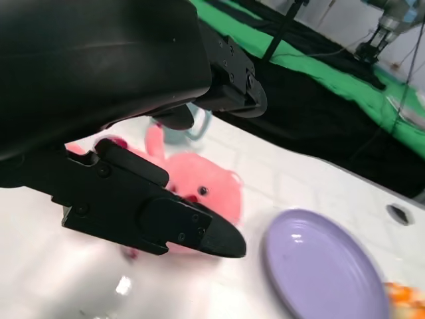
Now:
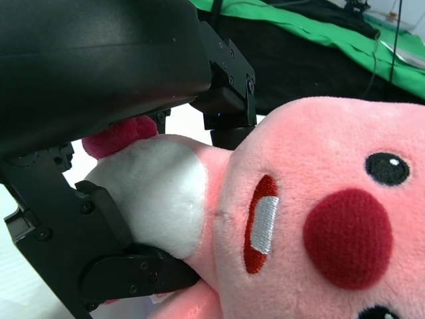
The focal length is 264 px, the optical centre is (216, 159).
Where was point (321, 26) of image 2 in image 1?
[343, 80]
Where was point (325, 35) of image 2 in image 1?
[348, 91]
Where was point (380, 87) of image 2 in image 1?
[383, 137]
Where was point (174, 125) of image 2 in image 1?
[248, 158]
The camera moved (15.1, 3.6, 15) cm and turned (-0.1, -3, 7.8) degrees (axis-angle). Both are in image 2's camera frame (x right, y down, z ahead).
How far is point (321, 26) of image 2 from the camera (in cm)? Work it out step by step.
In image 1: (343, 80)
Lens distortion: small
With the camera's turn undone = (343, 80) rotated by (0.1, 3, -7.8) degrees = (348, 60)
Disparity in y = 60 - 26 = 34 px
Pixels from centre = 60 - 159 = -99 px
Depth = (focal length * move down - pixels from centre * move ahead) / disparity = (264 * 3.6 - (-99) * 15) / 34 = (950.4 - (-1485)) / 34 = 2435.4 / 34 = 71.6 cm
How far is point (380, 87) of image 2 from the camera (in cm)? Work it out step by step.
In image 1: (383, 137)
Lens distortion: small
With the camera's turn undone = (383, 137) rotated by (0.1, 3, -7.8) degrees = (398, 112)
Disparity in y = 112 - 87 = 25 px
Pixels from centre = 112 - 159 = -47 px
Depth = (focal length * move down - pixels from centre * move ahead) / disparity = (264 * 3.6 - (-47) * 15) / 25 = (950.4 - (-705)) / 25 = 1655.4 / 25 = 66.2 cm
